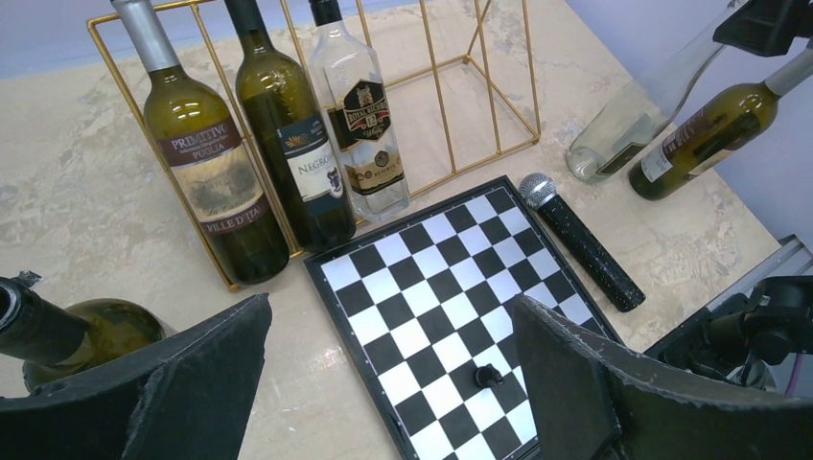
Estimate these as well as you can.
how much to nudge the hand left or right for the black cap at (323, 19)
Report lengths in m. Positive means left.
0.08
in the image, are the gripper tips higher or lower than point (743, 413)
higher
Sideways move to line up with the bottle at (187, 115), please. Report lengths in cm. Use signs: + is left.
19
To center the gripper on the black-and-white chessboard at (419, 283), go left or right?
right
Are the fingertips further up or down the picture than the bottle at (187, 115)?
down
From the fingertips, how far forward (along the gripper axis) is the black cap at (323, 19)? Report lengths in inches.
14
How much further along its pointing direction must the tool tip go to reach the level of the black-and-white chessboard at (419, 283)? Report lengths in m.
0.21
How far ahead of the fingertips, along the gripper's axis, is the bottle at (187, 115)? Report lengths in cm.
24
